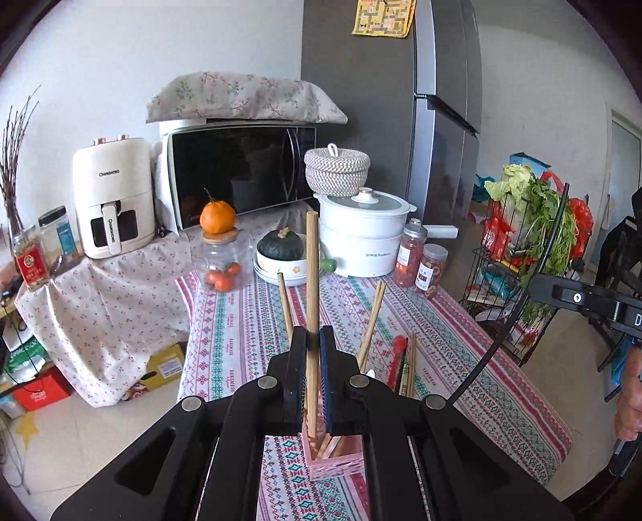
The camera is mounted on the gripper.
How far is the wooden chopstick at (312, 257) from where the picture was taken?
A) 14.2 centimeters
B) 26.8 centimeters
=> A
For the table at (462, 361) and point (386, 174), whose distance to the camera is larger?
A) point (386, 174)
B) the table at (462, 361)
=> A
For my depth test, please say which of the pink holder at (335, 461) and point (228, 308) is the farther object.
A) the pink holder at (335, 461)
B) point (228, 308)
=> B
What's the camera depth reading for point (470, 345)?
A) 121.5 centimeters
B) 70.3 centimeters
C) 40.7 centimeters
D) 210.0 centimeters
=> C
Which is more close to camera, point (493, 165) or point (290, 196)?
A) point (290, 196)
B) point (493, 165)
=> A
